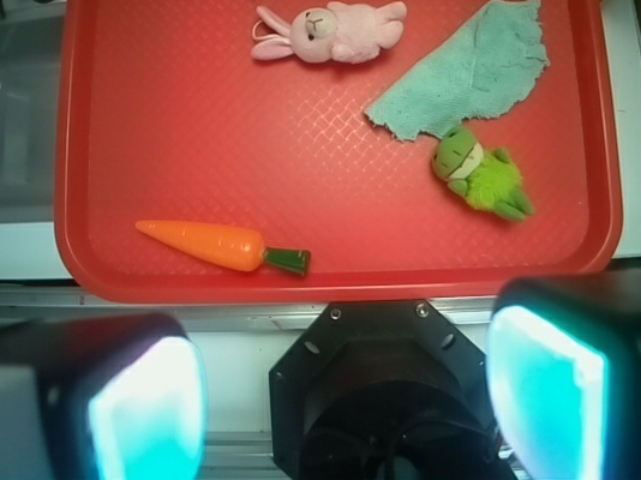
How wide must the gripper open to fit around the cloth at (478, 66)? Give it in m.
About 0.069 meters.
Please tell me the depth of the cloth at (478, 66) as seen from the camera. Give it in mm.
293 millimeters from the camera.
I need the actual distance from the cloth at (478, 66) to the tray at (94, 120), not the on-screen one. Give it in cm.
About 29.3 centimeters apart.
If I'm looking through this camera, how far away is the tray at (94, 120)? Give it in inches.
The camera is 11.5 inches from the tray at (94, 120).
